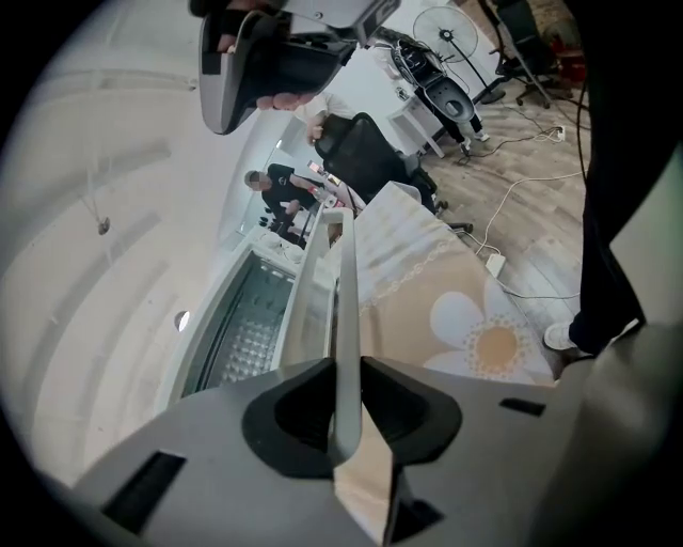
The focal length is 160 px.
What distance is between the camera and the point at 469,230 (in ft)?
2.935

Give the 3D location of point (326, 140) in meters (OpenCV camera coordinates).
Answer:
(-0.127, -0.953, 0.935)

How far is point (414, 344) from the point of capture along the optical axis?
19.1 centimetres

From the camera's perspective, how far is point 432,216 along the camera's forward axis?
10.35 inches

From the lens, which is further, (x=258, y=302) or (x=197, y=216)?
(x=197, y=216)

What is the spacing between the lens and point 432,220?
0.257m

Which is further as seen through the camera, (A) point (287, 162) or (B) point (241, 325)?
(A) point (287, 162)

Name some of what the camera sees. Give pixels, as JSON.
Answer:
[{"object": "thin handle bar", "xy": [347, 300]}]

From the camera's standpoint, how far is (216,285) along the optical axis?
22.5 cm

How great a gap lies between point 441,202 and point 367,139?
788mm

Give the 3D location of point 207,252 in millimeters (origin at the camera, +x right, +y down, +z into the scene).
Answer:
(-3064, -513, 2958)

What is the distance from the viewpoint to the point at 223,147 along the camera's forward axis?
5.377 feet

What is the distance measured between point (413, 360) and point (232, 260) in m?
0.343

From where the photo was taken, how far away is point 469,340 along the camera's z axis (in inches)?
5.41

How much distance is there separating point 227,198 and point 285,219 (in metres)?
1.846

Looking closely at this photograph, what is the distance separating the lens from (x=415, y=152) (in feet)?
6.125

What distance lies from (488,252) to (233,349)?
1.262 metres

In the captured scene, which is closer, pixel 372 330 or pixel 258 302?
pixel 372 330
